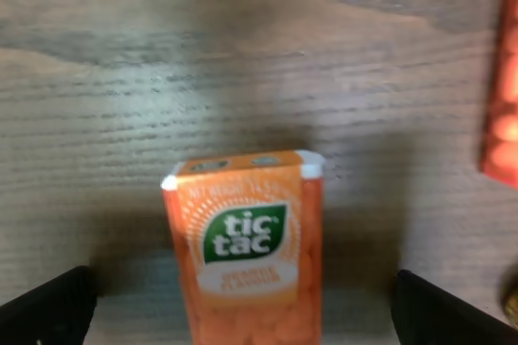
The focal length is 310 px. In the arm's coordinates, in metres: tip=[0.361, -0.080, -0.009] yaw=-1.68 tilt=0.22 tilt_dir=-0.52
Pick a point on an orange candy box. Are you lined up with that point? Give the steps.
Orange candy box: pixel (247, 250)
Going straight down, the gripper lands at: (236, 288)
Gap right in the picture ≈ 0.003 m
Gap up in the picture ≈ 0.020 m
Picture right, in the arm's axes = (cos(yaw), sin(yaw)) = (cos(-1.68), sin(-1.68)) = (-0.109, -0.994)
Picture up, in the arm's axes = (-sin(yaw), cos(yaw)) = (0.994, -0.109)
Move = gap right * picture right + gap up * picture up = 0.003 * (-0.109, -0.994) + 0.020 * (0.994, -0.109) = (0.020, -0.005) m
Goal = tip + move = (0.361, -0.080) + (0.020, -0.005) = (0.381, -0.085) m
Distance to move = sqrt(0.020^2 + (-0.005)^2) = 0.021 m
Lined up (within 0.02 m)? 0.021 >= 0.02, so no
